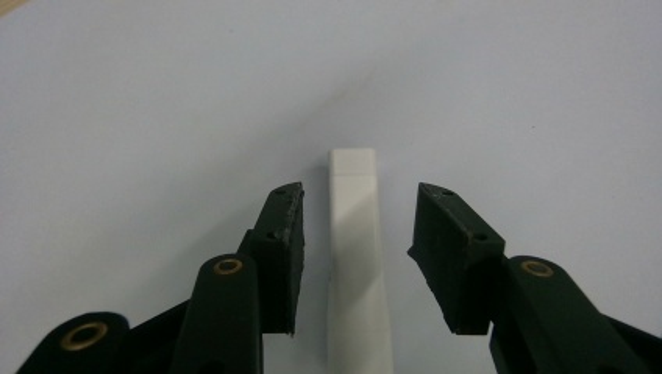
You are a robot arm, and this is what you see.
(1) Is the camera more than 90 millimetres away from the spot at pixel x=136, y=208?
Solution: Yep.
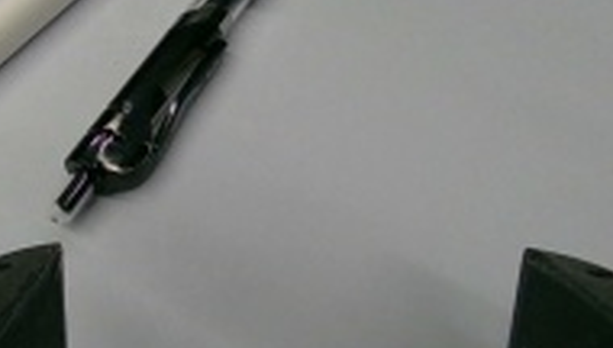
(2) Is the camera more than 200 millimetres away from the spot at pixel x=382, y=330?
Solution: Nope.
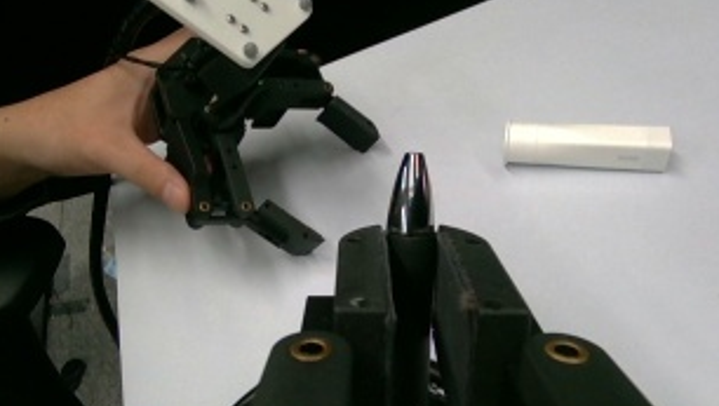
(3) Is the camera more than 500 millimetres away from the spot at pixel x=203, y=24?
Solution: Nope.
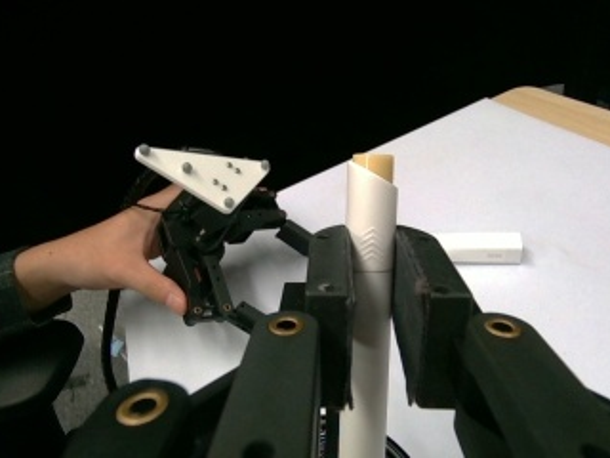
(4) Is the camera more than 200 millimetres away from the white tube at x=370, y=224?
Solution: Nope.
